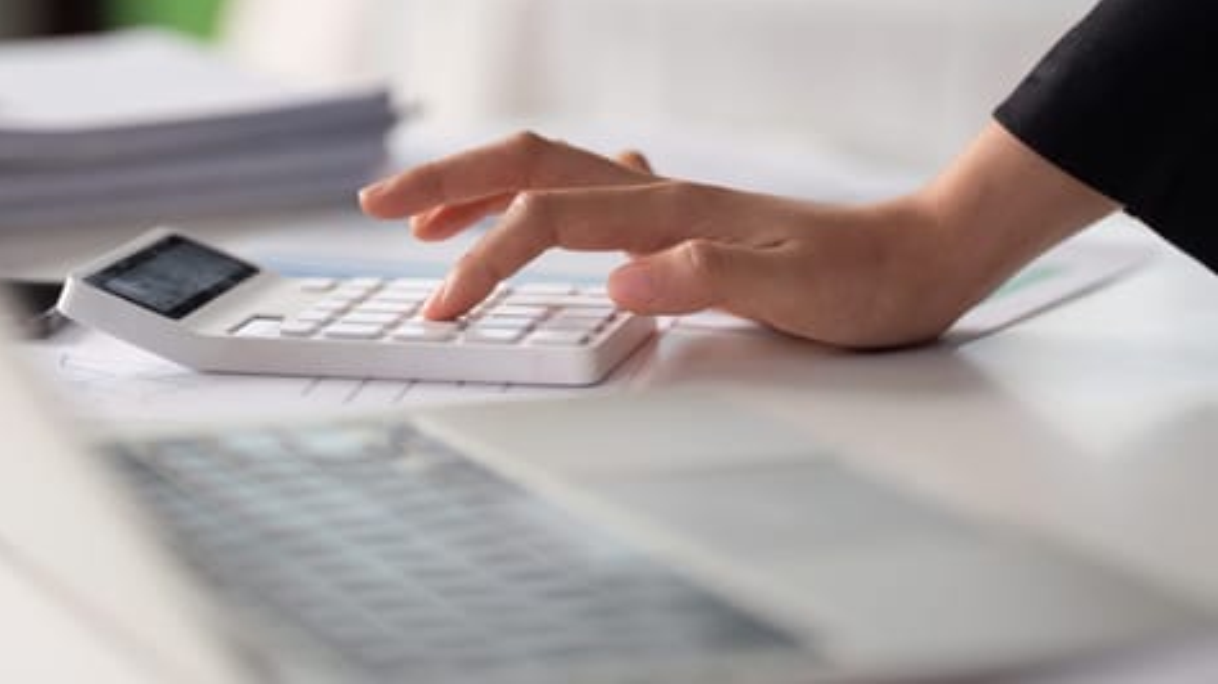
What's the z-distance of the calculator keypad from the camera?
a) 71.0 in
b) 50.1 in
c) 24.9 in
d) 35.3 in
d
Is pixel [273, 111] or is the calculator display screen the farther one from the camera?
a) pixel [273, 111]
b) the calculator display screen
a
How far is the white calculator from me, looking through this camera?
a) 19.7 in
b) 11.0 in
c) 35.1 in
c
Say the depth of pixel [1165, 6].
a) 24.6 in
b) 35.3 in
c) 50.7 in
b
